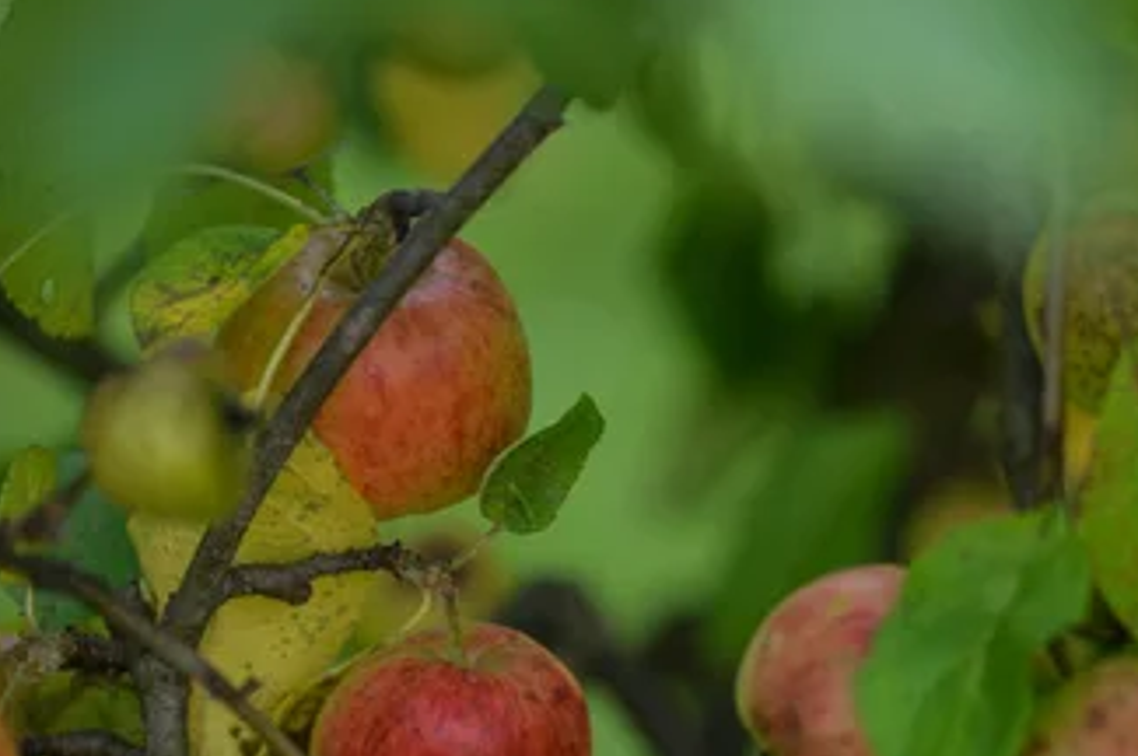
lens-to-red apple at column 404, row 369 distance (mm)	872
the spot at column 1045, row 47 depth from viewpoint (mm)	562
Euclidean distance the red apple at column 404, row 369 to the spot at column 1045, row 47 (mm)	330
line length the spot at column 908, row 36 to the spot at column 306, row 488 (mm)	317
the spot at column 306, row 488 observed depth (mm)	841
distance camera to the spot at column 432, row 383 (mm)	876
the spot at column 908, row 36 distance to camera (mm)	547
